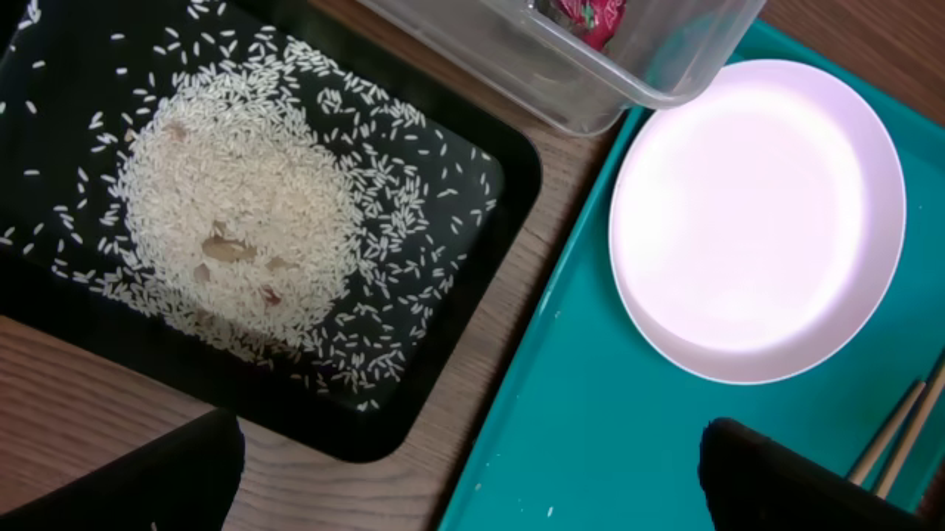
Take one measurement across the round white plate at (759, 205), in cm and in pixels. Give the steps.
Real size ≈ 18.6 cm
Edge pixels: (628, 310), (889, 138)
Apparent size = √((889 - 628)² + (310 - 138)²) = 313 px
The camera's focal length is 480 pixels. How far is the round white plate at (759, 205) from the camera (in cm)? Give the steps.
Depth = focal length · real size / apparent size = 480 · 18.6 / 313 = 28.5 cm
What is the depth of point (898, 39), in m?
0.299
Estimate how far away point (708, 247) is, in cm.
29.0
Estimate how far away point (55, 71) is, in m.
0.236
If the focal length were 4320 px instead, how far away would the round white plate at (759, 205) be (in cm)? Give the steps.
Depth = focal length · real size / apparent size = 4320 · 18.6 / 313 = 256.7 cm
